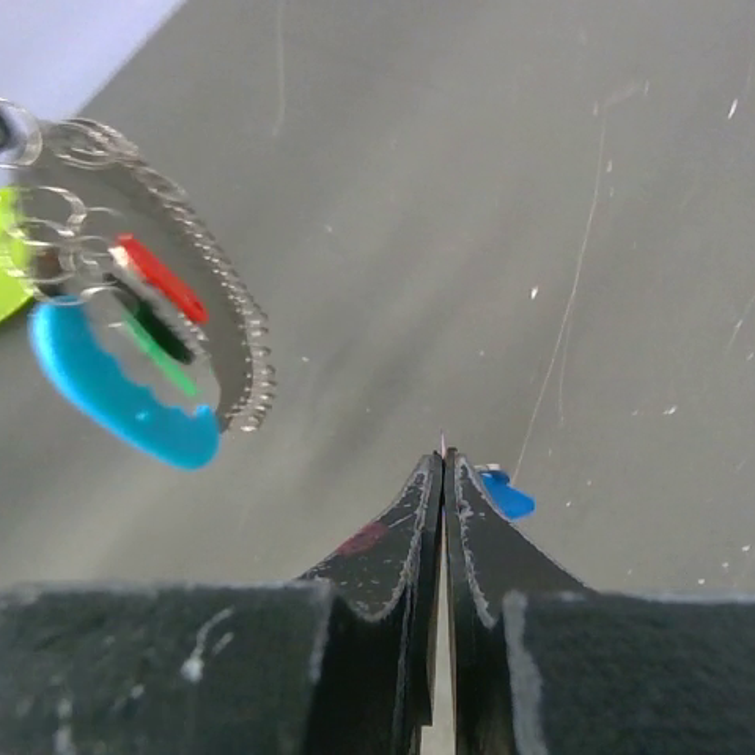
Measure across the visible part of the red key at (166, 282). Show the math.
True span ≈ 4.9 cm
Edge pixels: (119, 238), (206, 320)
Span in pixels = √((206 − 119)² + (320 − 238)²) = 120 px
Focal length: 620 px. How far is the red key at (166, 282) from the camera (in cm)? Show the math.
Depth = focal length × true span / span in pixels = 620 × 4.9 / 120 = 25.3 cm
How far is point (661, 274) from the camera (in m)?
0.378
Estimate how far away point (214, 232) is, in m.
0.488
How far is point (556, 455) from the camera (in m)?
0.351
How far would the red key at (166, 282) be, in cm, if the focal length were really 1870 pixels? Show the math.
Depth = focal length × true span / span in pixels = 1870 × 4.9 / 120 = 76.4 cm
